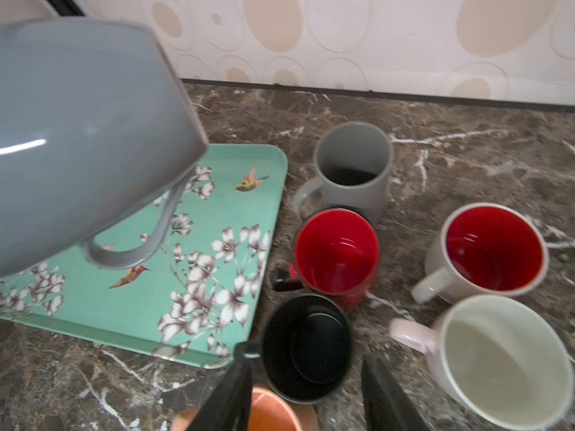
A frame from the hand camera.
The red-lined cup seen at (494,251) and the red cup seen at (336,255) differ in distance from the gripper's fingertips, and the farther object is the red-lined cup.
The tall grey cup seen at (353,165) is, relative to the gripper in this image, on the right.
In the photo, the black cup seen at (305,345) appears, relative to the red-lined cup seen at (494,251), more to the left.
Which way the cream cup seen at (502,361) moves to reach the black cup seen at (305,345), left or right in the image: left.
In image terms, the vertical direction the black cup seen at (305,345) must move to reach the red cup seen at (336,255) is up.
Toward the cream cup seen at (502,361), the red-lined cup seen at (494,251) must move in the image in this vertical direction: down.
